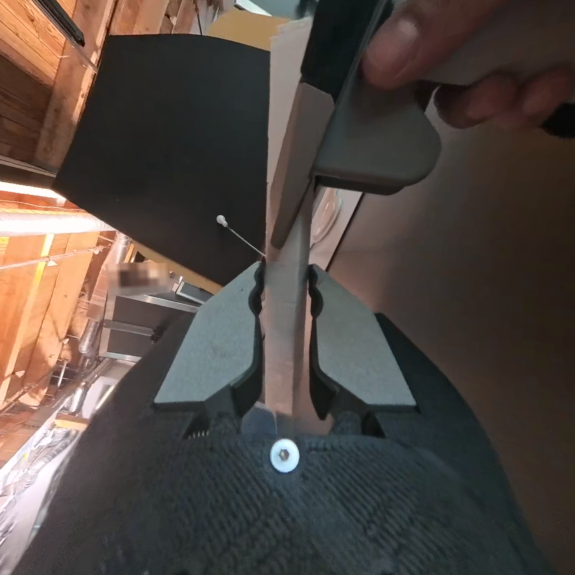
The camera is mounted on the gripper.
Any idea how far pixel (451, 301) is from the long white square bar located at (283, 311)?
The distance is about 11.2 centimeters.
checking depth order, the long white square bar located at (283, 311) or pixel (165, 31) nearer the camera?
Looks like the long white square bar located at (283, 311).
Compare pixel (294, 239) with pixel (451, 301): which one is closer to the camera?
Pixel (294, 239) is closer.
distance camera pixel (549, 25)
7.8 centimeters or so.
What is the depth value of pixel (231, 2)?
Maybe 488.8 centimeters.
